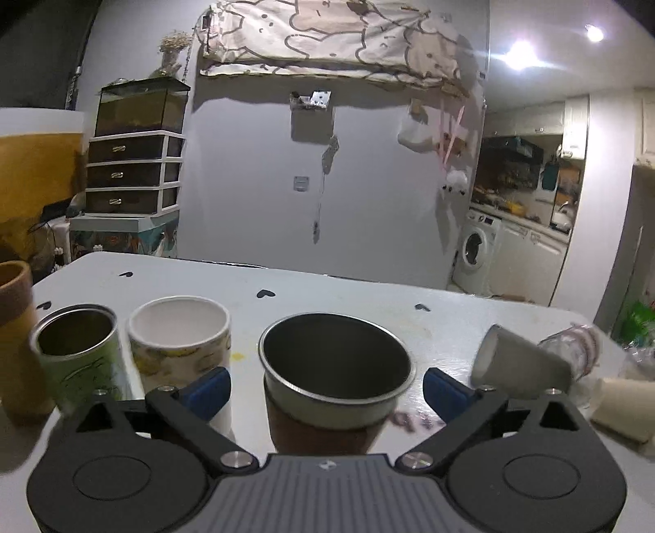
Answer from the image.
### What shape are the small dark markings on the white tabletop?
Hearts.

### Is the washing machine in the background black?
No, it's white.

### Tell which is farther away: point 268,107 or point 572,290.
Point 572,290.

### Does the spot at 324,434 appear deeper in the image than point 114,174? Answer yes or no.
No.

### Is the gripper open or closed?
Open.

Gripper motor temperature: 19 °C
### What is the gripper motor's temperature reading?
19 °C

